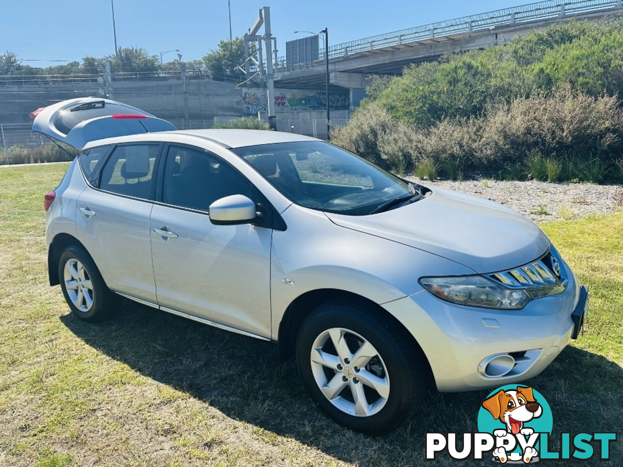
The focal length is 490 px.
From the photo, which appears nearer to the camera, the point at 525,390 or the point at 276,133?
the point at 525,390

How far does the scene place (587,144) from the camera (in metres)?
11.7

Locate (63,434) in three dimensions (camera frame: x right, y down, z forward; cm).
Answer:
(-145, 118, 290)

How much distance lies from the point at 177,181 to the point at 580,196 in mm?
8485

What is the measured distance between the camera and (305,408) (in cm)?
308

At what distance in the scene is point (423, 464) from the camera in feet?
8.42

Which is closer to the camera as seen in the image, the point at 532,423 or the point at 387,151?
the point at 532,423

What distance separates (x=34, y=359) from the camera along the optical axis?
12.6 feet

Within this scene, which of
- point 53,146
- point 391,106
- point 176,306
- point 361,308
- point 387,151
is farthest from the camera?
point 53,146

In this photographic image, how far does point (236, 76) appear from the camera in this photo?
2574 inches

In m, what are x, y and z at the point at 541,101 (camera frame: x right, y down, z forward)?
(5.99, -3.43, 12.88)

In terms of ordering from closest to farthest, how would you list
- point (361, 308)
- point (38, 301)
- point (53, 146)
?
point (361, 308) → point (38, 301) → point (53, 146)

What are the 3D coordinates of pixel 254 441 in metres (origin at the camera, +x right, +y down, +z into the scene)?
(-0.32, 1.18, 2.80)

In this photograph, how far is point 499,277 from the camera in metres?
2.53

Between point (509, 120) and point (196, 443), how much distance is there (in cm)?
1229

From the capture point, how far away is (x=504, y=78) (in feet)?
52.4

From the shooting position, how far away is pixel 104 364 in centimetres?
374

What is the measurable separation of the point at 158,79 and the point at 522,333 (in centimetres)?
6272

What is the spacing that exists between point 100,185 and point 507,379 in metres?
3.47

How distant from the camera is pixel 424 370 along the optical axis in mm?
2572

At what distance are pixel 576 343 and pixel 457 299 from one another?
1.86 metres

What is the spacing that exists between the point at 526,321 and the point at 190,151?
251 centimetres

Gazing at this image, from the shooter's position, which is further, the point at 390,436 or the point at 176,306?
the point at 176,306
